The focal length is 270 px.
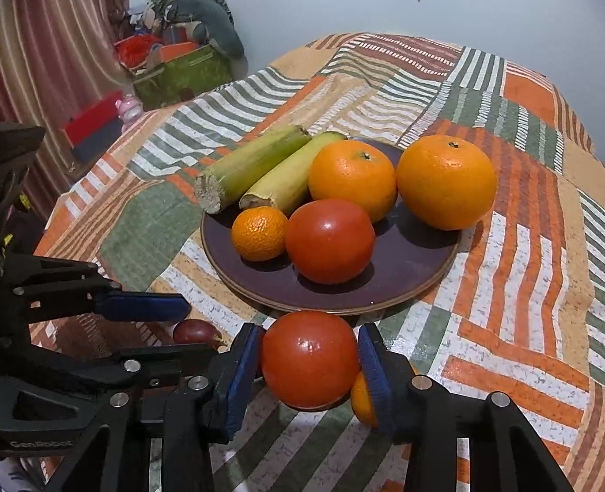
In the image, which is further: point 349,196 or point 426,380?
point 349,196

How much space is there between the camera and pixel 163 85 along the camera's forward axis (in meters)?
1.131

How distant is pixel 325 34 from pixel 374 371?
146.4 centimetres

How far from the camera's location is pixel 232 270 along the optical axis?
0.165 metres

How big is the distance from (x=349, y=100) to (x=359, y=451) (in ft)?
1.155

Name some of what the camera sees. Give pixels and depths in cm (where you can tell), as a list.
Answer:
- red tomato (311, 359): 10.2 cm
- small mandarin (361, 399): 10.0 cm
- striped curtain (28, 61)

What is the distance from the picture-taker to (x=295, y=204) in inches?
7.60

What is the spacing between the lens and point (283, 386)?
0.338 feet

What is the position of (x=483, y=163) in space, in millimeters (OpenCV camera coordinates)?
(108, -52, 132)

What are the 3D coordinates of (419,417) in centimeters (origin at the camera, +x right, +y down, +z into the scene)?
(3.3, 4.8, 6.1)

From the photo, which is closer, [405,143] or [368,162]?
[368,162]

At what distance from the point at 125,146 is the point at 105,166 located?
4.1 centimetres

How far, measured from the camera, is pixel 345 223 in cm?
13.6

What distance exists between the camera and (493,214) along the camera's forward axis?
17.6 centimetres

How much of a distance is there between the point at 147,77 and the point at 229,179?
152.2 centimetres

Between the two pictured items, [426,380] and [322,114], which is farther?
[322,114]

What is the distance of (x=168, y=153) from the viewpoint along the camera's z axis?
0.321m

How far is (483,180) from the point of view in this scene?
13.1 cm
